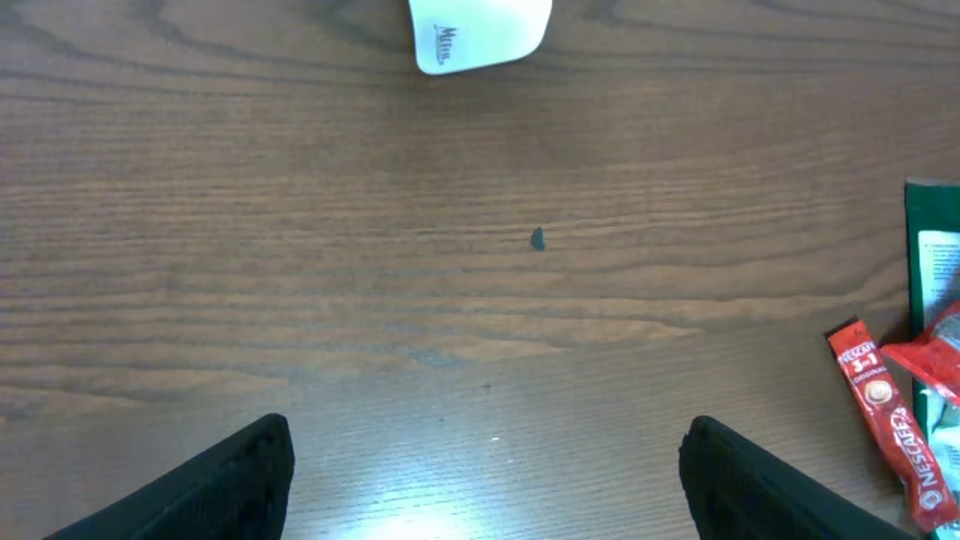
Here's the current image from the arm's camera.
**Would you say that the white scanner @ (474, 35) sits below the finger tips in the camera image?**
no

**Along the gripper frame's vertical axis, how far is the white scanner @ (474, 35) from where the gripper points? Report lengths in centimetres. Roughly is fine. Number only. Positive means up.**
7

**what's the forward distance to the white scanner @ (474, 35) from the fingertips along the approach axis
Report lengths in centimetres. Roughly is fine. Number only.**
27

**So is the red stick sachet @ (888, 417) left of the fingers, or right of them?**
right

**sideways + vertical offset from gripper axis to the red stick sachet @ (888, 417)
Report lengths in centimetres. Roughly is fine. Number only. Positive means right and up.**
[30, -18]

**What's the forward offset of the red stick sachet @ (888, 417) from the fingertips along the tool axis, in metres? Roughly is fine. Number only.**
0.20

